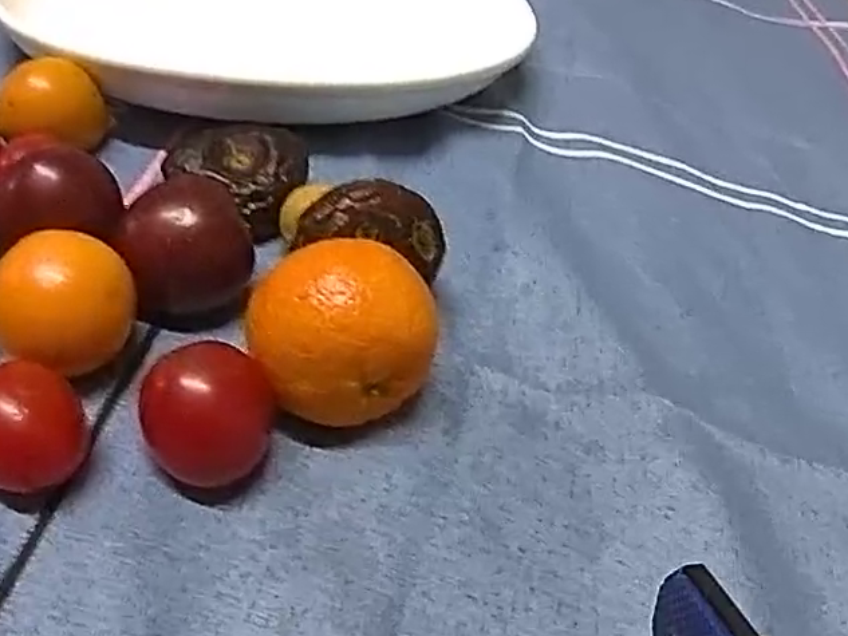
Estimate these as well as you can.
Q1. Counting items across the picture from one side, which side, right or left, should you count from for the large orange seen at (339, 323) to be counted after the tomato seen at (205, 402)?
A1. left

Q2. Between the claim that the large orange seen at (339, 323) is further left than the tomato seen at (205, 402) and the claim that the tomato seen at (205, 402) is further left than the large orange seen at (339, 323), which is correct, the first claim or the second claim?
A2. the second claim

